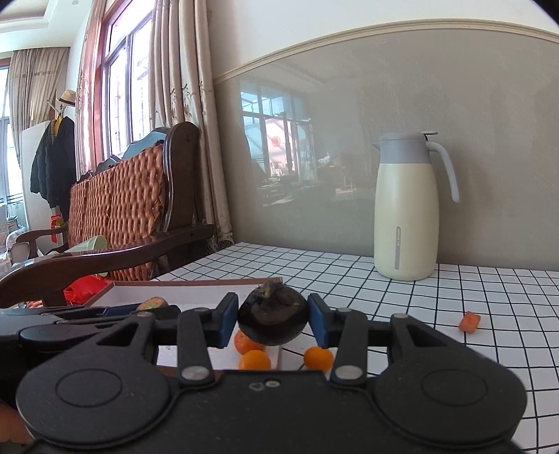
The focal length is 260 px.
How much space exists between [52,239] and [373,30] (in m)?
2.693

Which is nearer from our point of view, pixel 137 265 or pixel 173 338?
pixel 173 338

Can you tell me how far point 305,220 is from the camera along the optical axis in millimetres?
694

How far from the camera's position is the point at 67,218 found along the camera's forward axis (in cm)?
174.9

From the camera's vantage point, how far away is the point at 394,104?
481 millimetres

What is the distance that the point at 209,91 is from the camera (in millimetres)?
722

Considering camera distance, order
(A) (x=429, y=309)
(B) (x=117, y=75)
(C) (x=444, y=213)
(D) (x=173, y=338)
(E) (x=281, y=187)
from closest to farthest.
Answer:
(D) (x=173, y=338)
(A) (x=429, y=309)
(C) (x=444, y=213)
(E) (x=281, y=187)
(B) (x=117, y=75)

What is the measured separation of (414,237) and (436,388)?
0.420 m

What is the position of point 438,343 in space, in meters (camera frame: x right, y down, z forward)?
(0.052, 0.034, 0.066)

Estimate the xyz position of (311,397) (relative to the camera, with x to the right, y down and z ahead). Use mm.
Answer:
(8, 35, 49)

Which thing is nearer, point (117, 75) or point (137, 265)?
point (137, 265)

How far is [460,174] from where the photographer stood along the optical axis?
43.5 cm

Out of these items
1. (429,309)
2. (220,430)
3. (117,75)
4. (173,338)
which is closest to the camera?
(220,430)

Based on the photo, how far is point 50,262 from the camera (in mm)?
392

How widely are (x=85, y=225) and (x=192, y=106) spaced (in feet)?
3.372

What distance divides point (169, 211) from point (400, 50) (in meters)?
0.748

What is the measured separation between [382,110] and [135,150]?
0.898 m

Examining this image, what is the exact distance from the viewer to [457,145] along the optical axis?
42.4 centimetres

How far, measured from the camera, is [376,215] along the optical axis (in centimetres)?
46.5

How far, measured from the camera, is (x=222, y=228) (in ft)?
2.717

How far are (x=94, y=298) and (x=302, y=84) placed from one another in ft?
2.216

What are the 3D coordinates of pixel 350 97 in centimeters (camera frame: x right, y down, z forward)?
(18.3, -33.1, 53.4)

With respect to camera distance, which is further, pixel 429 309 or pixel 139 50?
pixel 139 50
